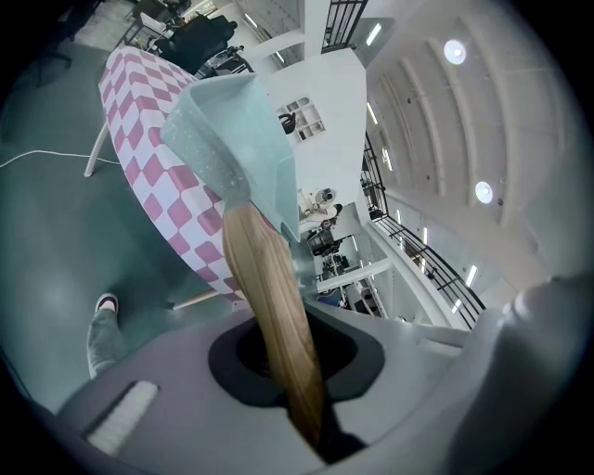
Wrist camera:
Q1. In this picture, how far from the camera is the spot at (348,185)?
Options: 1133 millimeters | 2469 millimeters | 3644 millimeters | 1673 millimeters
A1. 3644 millimeters

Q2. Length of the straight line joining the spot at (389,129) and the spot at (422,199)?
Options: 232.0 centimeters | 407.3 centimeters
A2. 407.3 centimeters

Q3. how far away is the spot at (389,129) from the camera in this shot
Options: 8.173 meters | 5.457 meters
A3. 5.457 meters

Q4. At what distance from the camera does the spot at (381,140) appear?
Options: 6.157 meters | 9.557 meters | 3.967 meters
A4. 6.157 meters

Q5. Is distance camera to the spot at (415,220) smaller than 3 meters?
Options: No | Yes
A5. No

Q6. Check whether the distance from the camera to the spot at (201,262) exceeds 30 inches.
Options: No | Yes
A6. No

